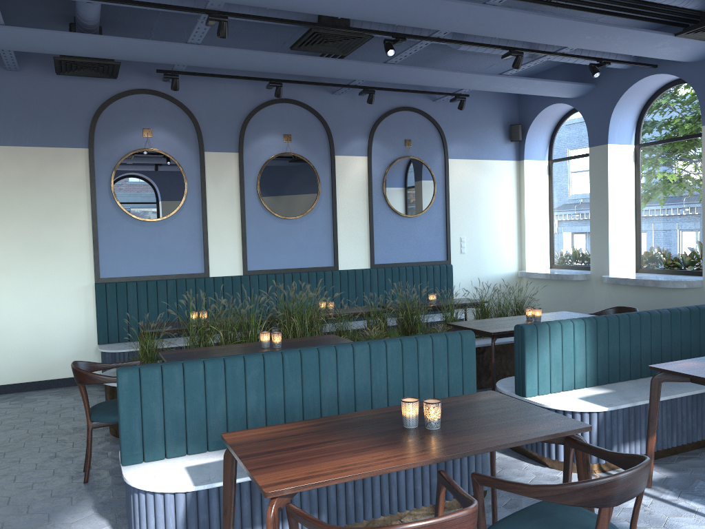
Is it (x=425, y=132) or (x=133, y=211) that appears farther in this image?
(x=425, y=132)

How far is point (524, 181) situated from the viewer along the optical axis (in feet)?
30.6

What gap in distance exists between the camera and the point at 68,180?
6839 millimetres

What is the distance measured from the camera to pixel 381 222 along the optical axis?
8454 millimetres

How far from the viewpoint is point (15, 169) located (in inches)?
261

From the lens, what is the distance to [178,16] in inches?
246

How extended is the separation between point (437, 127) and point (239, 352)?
535 centimetres

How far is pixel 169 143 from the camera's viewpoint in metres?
7.27

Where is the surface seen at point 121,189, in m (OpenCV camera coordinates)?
(-2.67, -0.87, 7.06)

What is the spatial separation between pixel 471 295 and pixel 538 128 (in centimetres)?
272

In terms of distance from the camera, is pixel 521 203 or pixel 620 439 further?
pixel 521 203

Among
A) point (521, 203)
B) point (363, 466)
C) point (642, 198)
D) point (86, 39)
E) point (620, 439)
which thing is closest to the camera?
point (363, 466)

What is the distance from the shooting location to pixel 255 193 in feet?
25.3

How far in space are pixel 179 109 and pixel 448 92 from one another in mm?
3840

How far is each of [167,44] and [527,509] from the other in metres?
5.11

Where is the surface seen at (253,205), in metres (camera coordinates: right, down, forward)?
(-1.26, -0.74, 7.71)

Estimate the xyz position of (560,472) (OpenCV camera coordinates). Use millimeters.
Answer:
(1366, 1371, 4019)

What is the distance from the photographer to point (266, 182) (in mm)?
7755

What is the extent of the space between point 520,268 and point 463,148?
2.07m

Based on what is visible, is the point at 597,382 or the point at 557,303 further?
the point at 557,303

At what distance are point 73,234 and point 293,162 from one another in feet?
9.10

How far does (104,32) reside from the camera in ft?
21.9

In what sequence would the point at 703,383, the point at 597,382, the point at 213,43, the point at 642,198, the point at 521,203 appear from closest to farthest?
the point at 703,383 → the point at 597,382 → the point at 213,43 → the point at 642,198 → the point at 521,203
